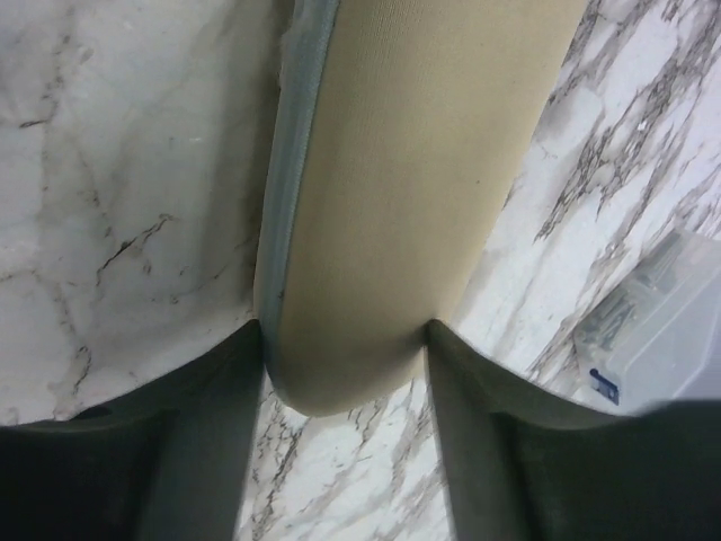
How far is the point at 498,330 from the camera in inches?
10.75

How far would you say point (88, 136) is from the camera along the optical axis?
11.2cm

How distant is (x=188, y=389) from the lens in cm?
8.8

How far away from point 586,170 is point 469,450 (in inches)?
8.14

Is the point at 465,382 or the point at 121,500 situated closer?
the point at 121,500

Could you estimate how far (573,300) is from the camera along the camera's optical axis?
1.025 feet

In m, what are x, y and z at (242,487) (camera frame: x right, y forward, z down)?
(-0.032, 0.117, 0.057)

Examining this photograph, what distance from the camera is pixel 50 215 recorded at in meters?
0.12

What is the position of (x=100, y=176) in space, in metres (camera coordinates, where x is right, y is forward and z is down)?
(-0.070, 0.117, -0.026)

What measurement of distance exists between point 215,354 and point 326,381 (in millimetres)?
37

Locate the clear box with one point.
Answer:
[665, 317]

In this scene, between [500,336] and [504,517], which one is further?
[500,336]

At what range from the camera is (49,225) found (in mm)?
116

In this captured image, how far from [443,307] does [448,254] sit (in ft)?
0.06

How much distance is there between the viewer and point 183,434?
7.8cm

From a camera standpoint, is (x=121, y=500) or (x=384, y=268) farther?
(x=384, y=268)

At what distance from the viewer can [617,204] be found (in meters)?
0.28

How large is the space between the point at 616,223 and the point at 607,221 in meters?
0.01
